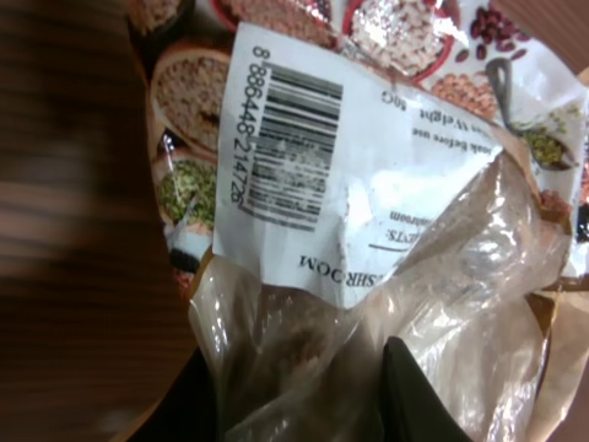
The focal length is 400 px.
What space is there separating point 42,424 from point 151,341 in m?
0.042

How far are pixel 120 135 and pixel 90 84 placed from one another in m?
0.017

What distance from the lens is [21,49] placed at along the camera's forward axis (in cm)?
10.4

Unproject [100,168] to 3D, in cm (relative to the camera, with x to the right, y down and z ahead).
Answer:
(-6.0, -1.6, 12.1)

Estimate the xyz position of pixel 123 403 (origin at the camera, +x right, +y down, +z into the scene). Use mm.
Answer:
(-63, 67, 144)

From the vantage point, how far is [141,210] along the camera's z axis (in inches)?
5.16

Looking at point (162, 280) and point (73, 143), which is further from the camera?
point (162, 280)

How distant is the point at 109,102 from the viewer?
0.389 feet

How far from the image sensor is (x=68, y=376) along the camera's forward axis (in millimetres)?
131

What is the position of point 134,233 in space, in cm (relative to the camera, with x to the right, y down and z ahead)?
(-5.4, 0.4, 13.2)

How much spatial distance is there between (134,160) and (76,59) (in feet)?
0.106

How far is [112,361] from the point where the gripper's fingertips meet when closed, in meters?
0.077

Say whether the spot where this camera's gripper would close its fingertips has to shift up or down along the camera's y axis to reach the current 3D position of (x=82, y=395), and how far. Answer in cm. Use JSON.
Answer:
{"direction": "down", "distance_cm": 2.7}

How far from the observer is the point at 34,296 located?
0.120m

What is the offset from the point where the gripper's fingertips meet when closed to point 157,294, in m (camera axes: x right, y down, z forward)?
(-0.046, -0.008, 0.046)

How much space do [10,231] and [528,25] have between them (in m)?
0.257

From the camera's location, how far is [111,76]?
11.7 centimetres

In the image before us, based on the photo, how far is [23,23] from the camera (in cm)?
10.3

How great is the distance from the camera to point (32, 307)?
120mm

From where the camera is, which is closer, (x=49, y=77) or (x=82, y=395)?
(x=49, y=77)

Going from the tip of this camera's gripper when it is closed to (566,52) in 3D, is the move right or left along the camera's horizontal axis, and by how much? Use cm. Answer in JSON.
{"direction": "right", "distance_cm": 16.7}

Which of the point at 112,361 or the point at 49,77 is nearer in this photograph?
the point at 49,77

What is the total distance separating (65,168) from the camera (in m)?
0.116

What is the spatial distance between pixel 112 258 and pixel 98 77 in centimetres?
5.6

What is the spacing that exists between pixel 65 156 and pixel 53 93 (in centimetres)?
1.8
